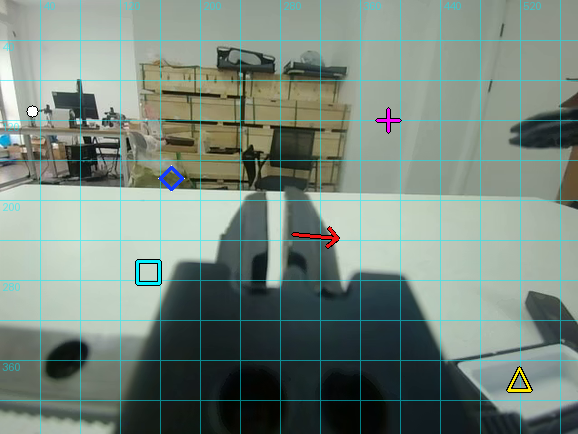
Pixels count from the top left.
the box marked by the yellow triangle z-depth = 0.17 meters
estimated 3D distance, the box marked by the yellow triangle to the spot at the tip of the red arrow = 0.26 meters
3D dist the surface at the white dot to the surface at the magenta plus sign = 3.90 meters
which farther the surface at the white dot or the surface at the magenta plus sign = the surface at the white dot
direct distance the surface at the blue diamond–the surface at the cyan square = 2.13 meters
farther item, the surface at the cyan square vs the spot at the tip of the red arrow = the spot at the tip of the red arrow
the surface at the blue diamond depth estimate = 2.26 meters
